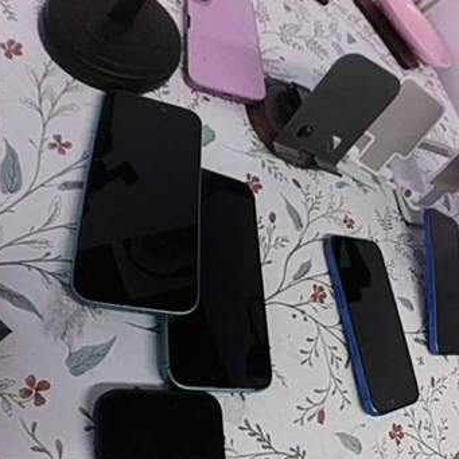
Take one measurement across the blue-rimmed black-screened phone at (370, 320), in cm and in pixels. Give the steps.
Real span: about 14.5 cm
Endpoints: (349, 239), (394, 410)
Span in the image = sqrt((394 - 349)^2 + (410 - 239)^2) = 177 px
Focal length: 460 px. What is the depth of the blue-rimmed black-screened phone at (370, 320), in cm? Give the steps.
Distance from the camera = focal length * real span / span in the image = 460 * 14.5 / 177 = 37.7 cm
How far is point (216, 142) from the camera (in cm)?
32.7
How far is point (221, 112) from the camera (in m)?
0.343
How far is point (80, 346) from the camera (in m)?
0.213
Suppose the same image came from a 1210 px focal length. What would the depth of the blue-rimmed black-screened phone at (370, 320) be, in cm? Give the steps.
Distance from the camera = focal length * real span / span in the image = 1210 * 14.5 / 177 = 99.1 cm
